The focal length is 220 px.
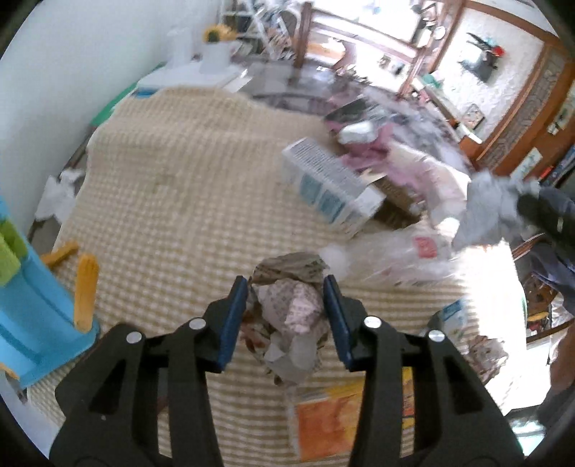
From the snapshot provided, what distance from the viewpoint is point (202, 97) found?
285 mm

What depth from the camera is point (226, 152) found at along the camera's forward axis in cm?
25.8

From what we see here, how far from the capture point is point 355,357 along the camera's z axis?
0.063 meters

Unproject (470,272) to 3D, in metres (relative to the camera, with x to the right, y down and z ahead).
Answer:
(0.285, 0.073, 0.248)

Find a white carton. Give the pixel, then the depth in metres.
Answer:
(331,187), 0.205 metres

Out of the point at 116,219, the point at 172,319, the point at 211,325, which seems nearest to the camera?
the point at 211,325

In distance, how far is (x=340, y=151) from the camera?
31.6 cm

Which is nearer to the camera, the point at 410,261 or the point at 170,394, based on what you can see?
the point at 170,394

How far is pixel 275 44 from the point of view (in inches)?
39.81

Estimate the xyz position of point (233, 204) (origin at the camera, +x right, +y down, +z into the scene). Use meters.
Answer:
(-0.056, -0.022, 0.234)

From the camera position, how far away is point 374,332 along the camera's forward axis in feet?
0.229

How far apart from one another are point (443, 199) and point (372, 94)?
45.6 centimetres

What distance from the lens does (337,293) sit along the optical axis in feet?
0.320

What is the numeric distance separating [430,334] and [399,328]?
15.9 cm

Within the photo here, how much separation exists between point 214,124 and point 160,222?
15.3cm

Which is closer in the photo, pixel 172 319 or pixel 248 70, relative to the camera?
pixel 172 319

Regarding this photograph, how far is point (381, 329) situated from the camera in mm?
71

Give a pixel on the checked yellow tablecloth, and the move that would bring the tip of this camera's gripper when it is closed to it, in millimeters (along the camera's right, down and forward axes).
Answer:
(187, 187), offset (-109, -77, 96)

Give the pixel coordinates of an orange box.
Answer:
(334, 417)

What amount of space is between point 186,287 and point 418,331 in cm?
24.5

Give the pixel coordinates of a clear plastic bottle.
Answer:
[392, 255]
